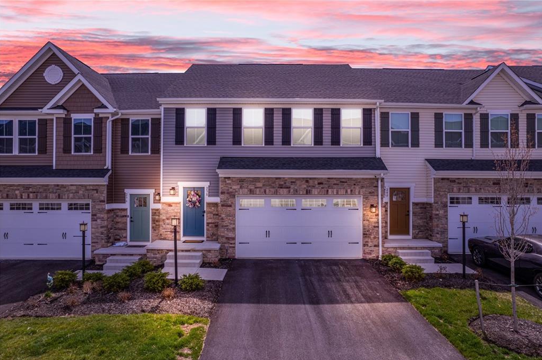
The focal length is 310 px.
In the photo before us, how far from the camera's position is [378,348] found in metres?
6.88

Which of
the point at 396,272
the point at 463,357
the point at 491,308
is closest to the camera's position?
the point at 463,357

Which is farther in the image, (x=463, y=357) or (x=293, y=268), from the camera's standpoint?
(x=293, y=268)

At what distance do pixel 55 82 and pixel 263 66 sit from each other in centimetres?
1089

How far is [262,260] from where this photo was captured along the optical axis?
13.2 metres

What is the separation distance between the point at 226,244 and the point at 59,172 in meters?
8.51

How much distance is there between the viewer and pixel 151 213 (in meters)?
14.7

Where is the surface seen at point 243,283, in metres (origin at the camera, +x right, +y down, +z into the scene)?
(-0.95, 3.58, 10.70)

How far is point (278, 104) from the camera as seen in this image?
14.6 m

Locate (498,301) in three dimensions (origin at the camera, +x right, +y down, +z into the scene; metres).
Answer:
(6.73, 3.59, 9.14)

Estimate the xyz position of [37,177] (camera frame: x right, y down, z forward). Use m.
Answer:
(-10.44, -0.11, 13.82)

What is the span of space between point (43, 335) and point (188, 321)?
3.22 meters

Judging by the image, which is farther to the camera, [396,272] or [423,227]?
[423,227]

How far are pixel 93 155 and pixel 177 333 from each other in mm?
10908

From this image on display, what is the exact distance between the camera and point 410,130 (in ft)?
50.0

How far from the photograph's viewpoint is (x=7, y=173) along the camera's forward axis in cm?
1432

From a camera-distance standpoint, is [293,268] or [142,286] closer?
[142,286]

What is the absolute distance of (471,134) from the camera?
1536cm

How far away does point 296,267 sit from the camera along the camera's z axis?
40.6ft

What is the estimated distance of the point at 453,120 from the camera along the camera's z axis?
15416 millimetres

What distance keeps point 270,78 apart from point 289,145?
4444mm

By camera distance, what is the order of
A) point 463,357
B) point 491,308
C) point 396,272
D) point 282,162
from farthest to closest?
1. point 282,162
2. point 396,272
3. point 491,308
4. point 463,357

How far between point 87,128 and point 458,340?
16394 mm
